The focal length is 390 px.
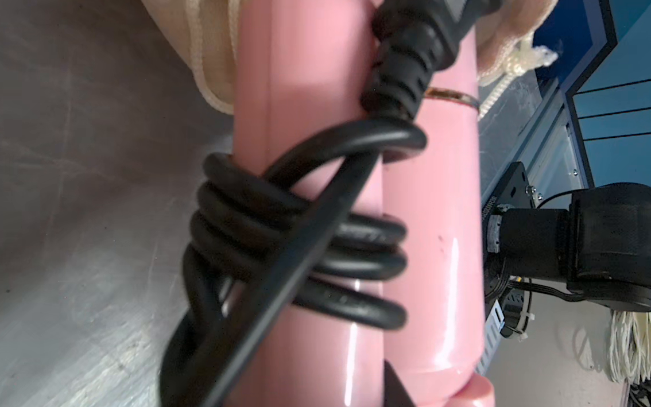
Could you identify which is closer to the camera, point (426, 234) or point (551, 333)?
point (426, 234)

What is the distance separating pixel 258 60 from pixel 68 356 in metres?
0.146

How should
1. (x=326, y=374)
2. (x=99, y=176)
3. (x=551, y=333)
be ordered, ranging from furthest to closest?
(x=551, y=333) > (x=99, y=176) > (x=326, y=374)

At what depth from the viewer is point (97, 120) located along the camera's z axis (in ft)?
0.522

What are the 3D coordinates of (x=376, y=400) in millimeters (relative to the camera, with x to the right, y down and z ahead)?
(9, 34, 77)

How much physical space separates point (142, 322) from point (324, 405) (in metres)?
0.133

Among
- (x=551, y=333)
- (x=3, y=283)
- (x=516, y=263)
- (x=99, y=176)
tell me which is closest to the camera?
(x=3, y=283)

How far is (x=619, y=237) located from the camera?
0.305 meters

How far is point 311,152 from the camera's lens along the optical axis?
7.0cm

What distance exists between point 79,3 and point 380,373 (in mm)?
176

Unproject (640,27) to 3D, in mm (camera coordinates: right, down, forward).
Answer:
(396, -209, 492)

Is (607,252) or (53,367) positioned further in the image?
(607,252)

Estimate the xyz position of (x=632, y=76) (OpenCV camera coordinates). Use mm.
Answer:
(408, -162, 527)

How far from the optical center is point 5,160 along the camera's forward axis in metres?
0.138

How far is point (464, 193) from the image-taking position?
105mm

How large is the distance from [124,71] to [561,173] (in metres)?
0.587

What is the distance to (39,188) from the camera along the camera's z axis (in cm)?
14.6

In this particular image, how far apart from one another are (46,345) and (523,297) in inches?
17.29

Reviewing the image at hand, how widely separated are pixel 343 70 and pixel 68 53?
0.139 metres

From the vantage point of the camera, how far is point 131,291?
171mm

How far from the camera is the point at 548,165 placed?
0.535 meters

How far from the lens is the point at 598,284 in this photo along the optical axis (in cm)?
31.7
